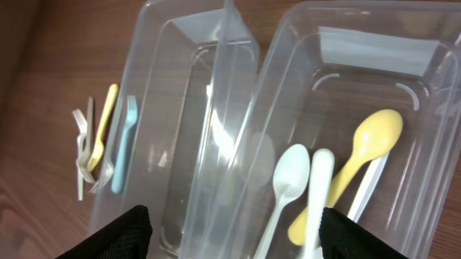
The white spoon near [292, 170] doesn't move. Which way, right or left, does the pale yellow plastic spoon near [377, 134] need to travel in the image to reach it?

Left.

If the container near [365, 56] stays put, which way does the white spoon near [292, 170] go to reach it, right or left?

Right.

When the container near [365, 56] is moved to the pale yellow plastic spoon near [377, 134], is the motion up or down in the image?

Down.

Say whether the container near [365, 56] appears up or down from the white spoon near [292, 170] in the image.

Up.

